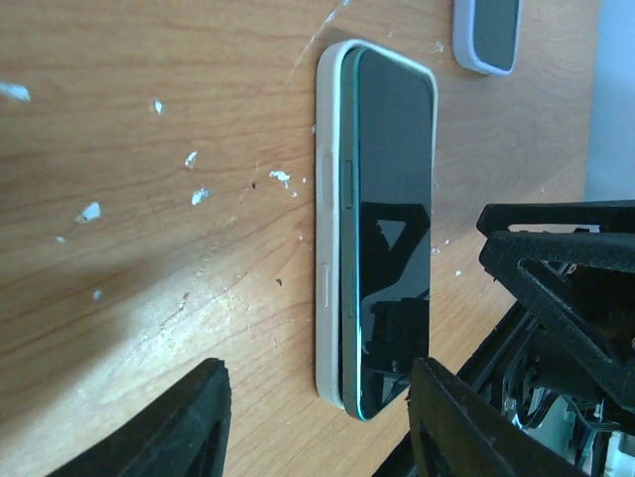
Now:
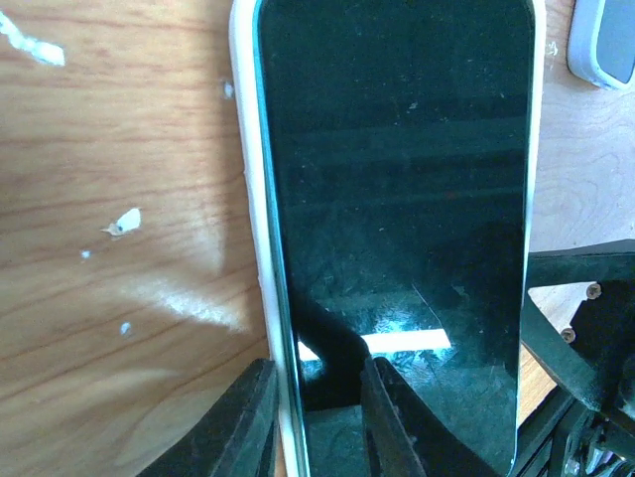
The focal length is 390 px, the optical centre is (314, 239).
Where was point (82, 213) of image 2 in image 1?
[59, 208]
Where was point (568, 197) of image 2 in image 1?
[474, 169]
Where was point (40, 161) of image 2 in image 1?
[23, 172]
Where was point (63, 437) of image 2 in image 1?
[61, 382]
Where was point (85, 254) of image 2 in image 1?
[64, 240]
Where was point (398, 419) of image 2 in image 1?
on the gripper
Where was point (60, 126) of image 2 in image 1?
[35, 145]
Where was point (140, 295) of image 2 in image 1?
[110, 269]
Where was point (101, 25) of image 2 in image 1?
[58, 68]
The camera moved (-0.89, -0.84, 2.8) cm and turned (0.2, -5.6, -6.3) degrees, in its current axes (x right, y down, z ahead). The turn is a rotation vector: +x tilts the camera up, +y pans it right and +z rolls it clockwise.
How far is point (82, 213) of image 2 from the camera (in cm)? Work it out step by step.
Match in image 1: (59, 208)
Lens distortion: small
With the camera's turn undone = (59, 208) rotated by (-0.2, 5.6, 6.3) degrees = (115, 187)
Shift in x = 115 - 82 = 33 px
Pixels from centre = 115 - 314 = -199 px
Depth = (focal length · move right - pixels from centre · move ahead) / shift = (390 · (-0.89) - (-199) · 2.8) / 33 = (-347.1 - (-557.2)) / 33 = 210.1 / 33 = 6.4 cm
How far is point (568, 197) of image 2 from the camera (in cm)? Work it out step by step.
Match in image 1: (474, 169)
Lens distortion: small
With the camera's turn undone = (474, 169) rotated by (-0.2, 5.6, 6.3) degrees = (527, 188)
Shift in x = 527 - 568 = -41 px
Pixels from centre = 527 - 314 = 213 px
Depth = (focal length · move right - pixels from centre · move ahead) / shift = (390 · (-0.89) - 213 · 2.8) / (-41) = (-347.1 - 596.4) / (-41) = -943.5 / (-41) = 23.0 cm
